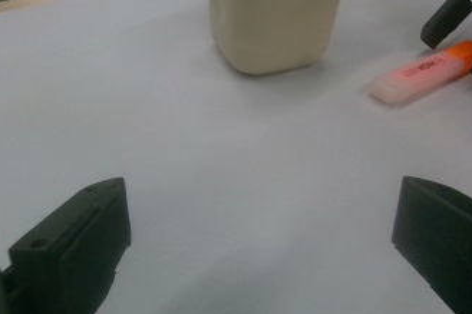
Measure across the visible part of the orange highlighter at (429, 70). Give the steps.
True size ≈ 2.3 cm
Edge pixels: (424, 59), (437, 87)
Size in the image = √((437 − 424)² + (87 − 59)²) = 31 px
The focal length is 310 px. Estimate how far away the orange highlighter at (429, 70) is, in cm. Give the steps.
Depth = focal length × true size / size in the image = 310 × 2.3 / 31 = 23.0 cm
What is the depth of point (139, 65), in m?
0.252
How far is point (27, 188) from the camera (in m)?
0.169
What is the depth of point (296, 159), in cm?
18.5
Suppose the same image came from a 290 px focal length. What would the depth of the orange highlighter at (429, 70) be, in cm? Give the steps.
Depth = focal length × true size / size in the image = 290 × 2.3 / 31 = 21.5 cm
